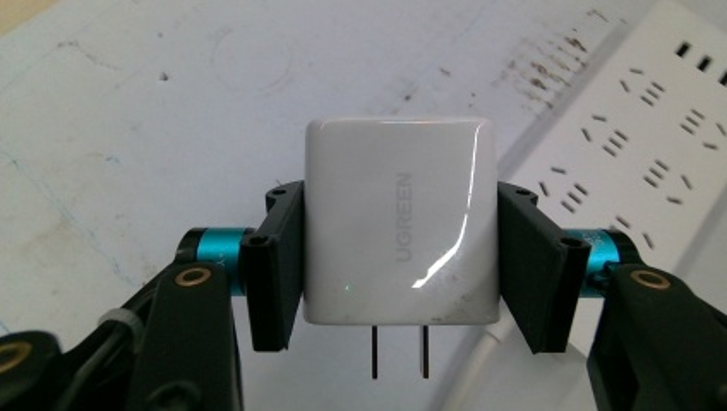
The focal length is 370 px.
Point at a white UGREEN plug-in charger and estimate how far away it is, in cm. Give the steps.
Location: (402, 173)
Opposite edges: (306, 221), (496, 221)
Size in pixels = 496 − 306 = 190 px
Physical size ≈ 4.8 cm
Depth = focal length × physical size ÷ size in pixels = 370 × 4.8 ÷ 190 = 9.3 cm
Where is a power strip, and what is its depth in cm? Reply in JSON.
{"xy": [621, 168], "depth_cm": 19.1}
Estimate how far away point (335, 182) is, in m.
0.09
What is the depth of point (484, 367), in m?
0.19
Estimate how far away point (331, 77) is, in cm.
23.2
